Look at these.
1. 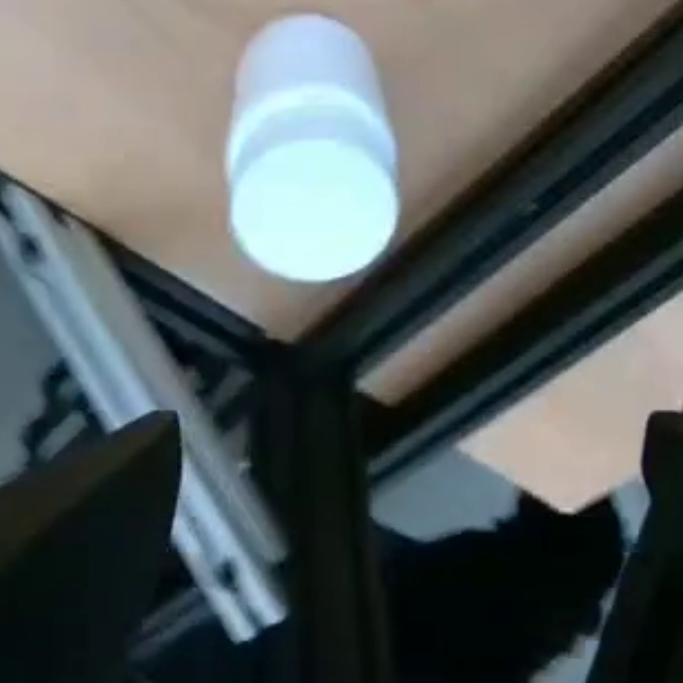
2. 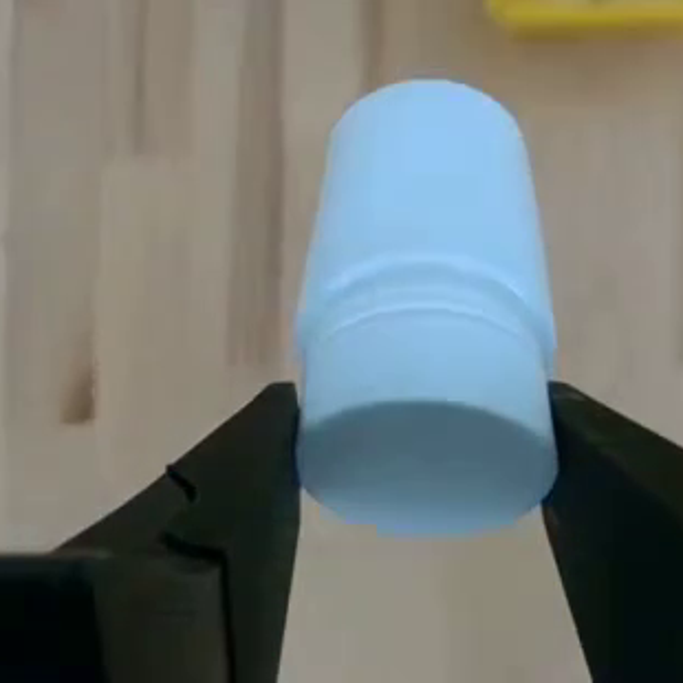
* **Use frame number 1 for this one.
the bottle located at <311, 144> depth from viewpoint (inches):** 6.1
